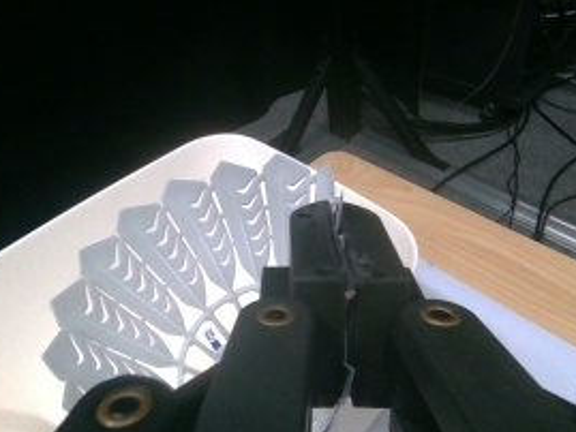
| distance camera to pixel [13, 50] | 37.6 inches |
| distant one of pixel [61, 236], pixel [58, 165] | pixel [58, 165] |
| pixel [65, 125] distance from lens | 43.3 inches |
